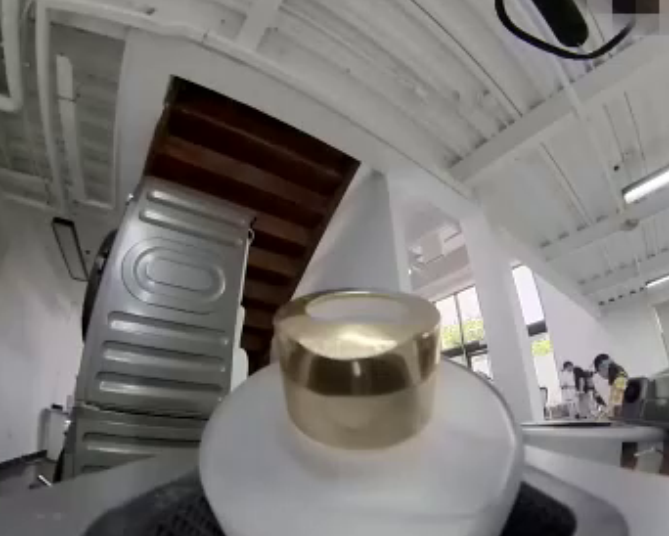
What's the depth of the surface at (370, 163) in this frame? Answer in feet.
Answer: 6 ft
What's the depth of the surface at (220, 81) in this frame? Answer in feet.
Answer: 5 ft
Taking the surface at (345, 26) as the closer one, how much farther is the surface at (468, 137)? Answer in feet.
Answer: 2 ft
How far does the surface at (497, 110) lie from the point of view of this shot? Answer in feet.
Answer: 6 ft
Give the depth of the surface at (356, 159) relative to the camera. Answer in feet.
Answer: 6 ft
How far apart, point to point, are the surface at (468, 137) and the surface at (345, 26)? Answer in feet.
Answer: 4 ft
depth from camera for the surface at (400, 134)
Answer in feet.
Answer: 6 ft
